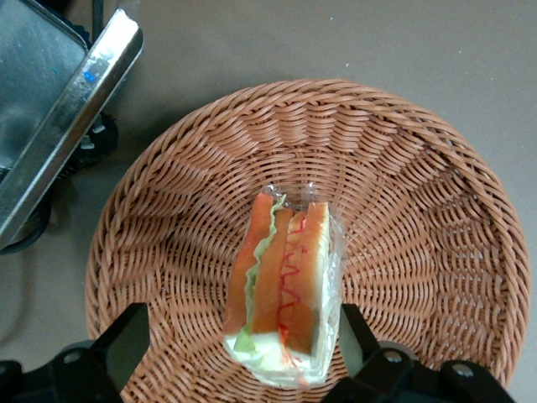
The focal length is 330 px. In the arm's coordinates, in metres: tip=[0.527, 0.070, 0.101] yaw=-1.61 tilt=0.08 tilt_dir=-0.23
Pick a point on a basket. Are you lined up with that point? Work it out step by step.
Basket: at (423, 210)
Going straight down, the gripper lands at: (246, 310)
Gap right in the image ~ 0.132 m
Gap up in the image ~ 0.040 m
Image right, in the arm's axes = (cos(yaw), sin(yaw)) = (cos(-1.61), sin(-1.61)) = (-0.039, -0.999)
Image up, in the arm's axes = (-sin(yaw), cos(yaw)) = (0.999, -0.039)
Move = gap right * image right + gap up * image up = 0.132 * (-0.039, -0.999) + 0.040 * (0.999, -0.039) = (0.035, -0.133) m
New position = tip + move = (0.527, 0.070) + (0.035, -0.133) = (0.562, -0.063) m
Distance to move = sqrt(0.035**2 + (-0.133)**2) = 0.138 m
Lined up (within 0.02 m)? 0.138 >= 0.02, so no
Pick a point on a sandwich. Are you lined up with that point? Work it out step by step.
Sandwich: at (288, 289)
Going straight down, the gripper lands at: (246, 310)
Gap right in the image ~ 0.019 m
Gap up in the image ~ 0.014 m
Image right, in the arm's axes = (cos(yaw), sin(yaw)) = (cos(-1.61), sin(-1.61)) = (-0.039, -0.999)
Image up, in the arm's axes = (-sin(yaw), cos(yaw)) = (0.999, -0.039)
Move = gap right * image right + gap up * image up = 0.019 * (-0.039, -0.999) + 0.014 * (0.999, -0.039) = (0.013, -0.020) m
New position = tip + move = (0.527, 0.070) + (0.013, -0.020) = (0.540, 0.050) m
Distance to move = sqrt(0.013**2 + (-0.020)**2) = 0.024 m
Lined up (within 0.02 m)? 0.024 >= 0.02, so no
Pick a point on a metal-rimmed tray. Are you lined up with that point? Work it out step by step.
Metal-rimmed tray: at (70, 134)
Going straight down, the gripper lands at: (246, 310)
Gap right in the image ~ -0.097 m
Gap up in the image ~ 0.090 m
Image right, in the arm's axes = (cos(yaw), sin(yaw)) = (cos(-1.61), sin(-1.61)) = (-0.039, -0.999)
Image up, in the arm's axes = (-sin(yaw), cos(yaw)) = (0.999, -0.039)
Move = gap right * image right + gap up * image up = -0.097 * (-0.039, -0.999) + 0.090 * (0.999, -0.039) = (0.094, 0.093) m
New position = tip + move = (0.527, 0.070) + (0.094, 0.093) = (0.621, 0.163) m
Distance to move = sqrt(0.094**2 + 0.093**2) = 0.132 m
Lined up (within 0.02 m)? 0.132 >= 0.02, so no
